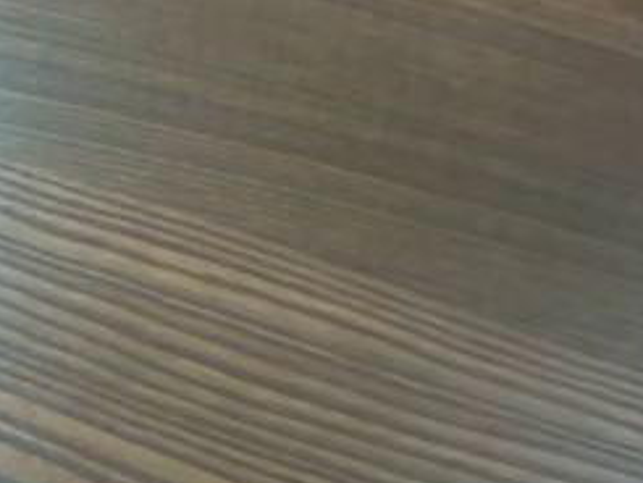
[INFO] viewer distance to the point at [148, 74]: 13 in
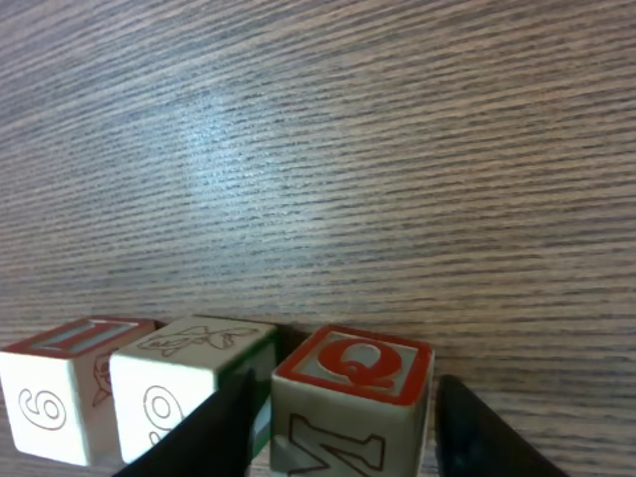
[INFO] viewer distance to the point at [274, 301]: 5 in
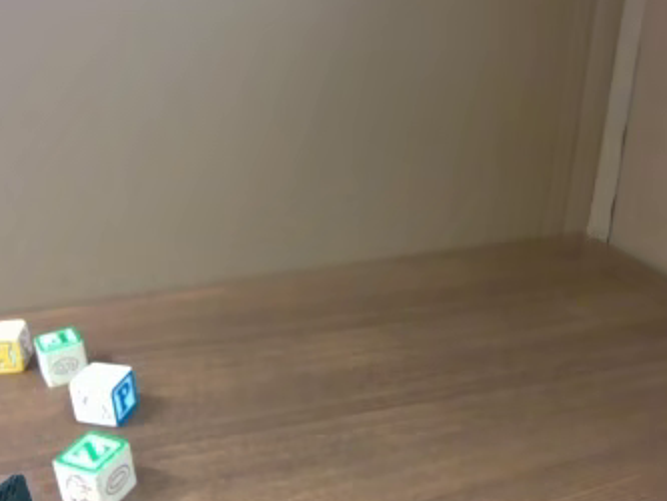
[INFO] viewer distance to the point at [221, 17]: 22 in
